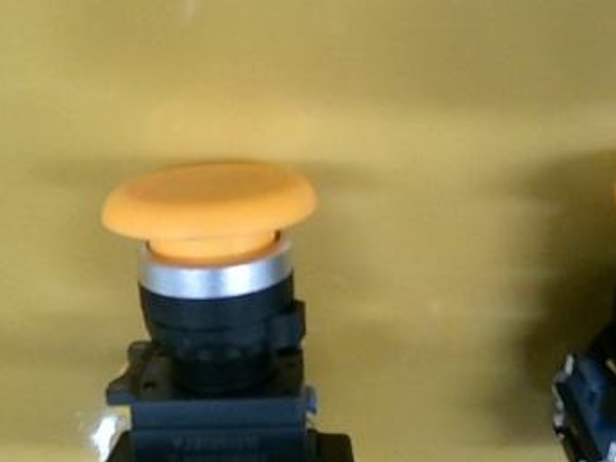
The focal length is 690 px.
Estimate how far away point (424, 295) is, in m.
0.160
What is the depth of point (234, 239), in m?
0.126
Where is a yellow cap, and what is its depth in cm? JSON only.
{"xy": [215, 213], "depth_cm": 12.3}
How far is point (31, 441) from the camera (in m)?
0.181
